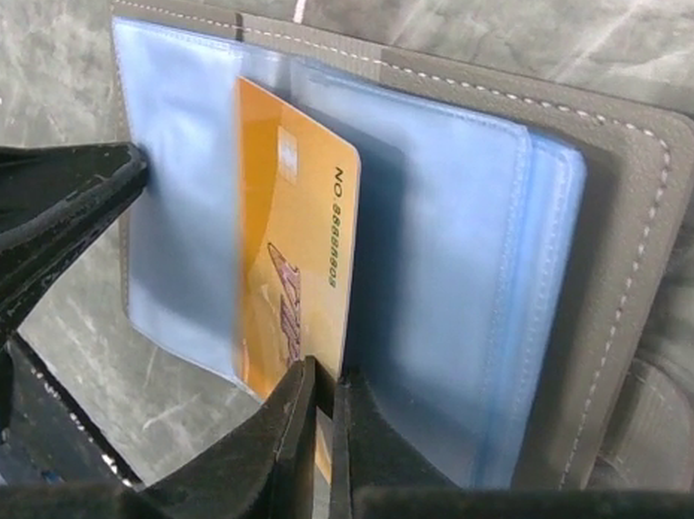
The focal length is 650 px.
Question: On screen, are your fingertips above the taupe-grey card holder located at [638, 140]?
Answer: no

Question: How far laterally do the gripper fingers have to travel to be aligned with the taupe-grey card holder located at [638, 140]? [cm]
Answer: 5.0 cm to the right

